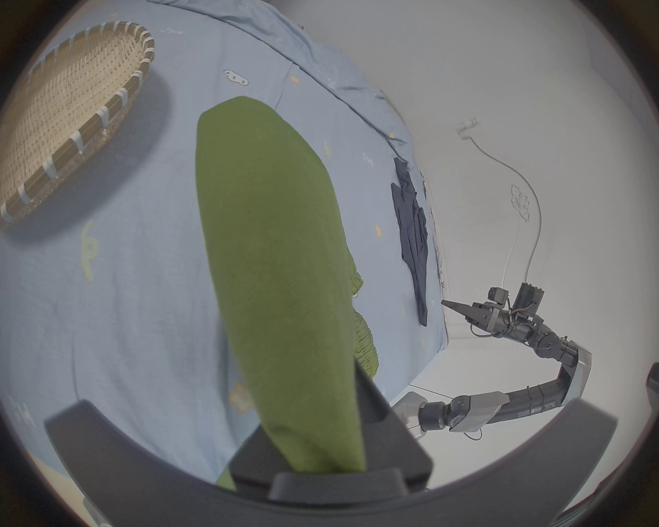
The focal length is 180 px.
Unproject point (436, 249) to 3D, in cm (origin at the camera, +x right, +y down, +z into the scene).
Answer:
(62.4, -7.9, 93.6)

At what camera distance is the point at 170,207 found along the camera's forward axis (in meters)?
0.137

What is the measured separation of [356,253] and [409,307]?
0.292 m

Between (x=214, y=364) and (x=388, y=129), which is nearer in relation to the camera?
(x=214, y=364)

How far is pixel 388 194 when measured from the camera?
1.787 feet

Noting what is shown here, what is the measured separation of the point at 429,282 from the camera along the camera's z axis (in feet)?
2.374

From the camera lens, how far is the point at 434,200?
1009 mm

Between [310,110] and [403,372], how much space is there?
71.5 centimetres

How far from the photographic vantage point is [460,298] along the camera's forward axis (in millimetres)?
817

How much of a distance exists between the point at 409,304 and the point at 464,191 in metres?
0.880

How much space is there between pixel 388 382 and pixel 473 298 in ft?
2.449

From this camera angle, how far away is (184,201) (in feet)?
0.488

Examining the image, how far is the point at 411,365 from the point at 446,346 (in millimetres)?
496

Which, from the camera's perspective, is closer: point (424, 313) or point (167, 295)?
point (167, 295)

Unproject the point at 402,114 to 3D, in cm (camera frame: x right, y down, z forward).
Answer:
(68.3, -139.5, 127.5)

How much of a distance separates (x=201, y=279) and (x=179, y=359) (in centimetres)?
8.2

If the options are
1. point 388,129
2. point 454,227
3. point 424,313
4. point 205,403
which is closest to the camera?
point 205,403

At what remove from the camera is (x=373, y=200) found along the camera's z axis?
0.454 metres

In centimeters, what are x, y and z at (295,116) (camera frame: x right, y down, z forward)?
(-6.9, -30.0, 29.4)

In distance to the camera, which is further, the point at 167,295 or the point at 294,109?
the point at 294,109

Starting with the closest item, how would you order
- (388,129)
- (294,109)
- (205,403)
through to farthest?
(205,403) → (294,109) → (388,129)

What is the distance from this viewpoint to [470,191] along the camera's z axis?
2.775 feet

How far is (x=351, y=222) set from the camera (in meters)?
0.358
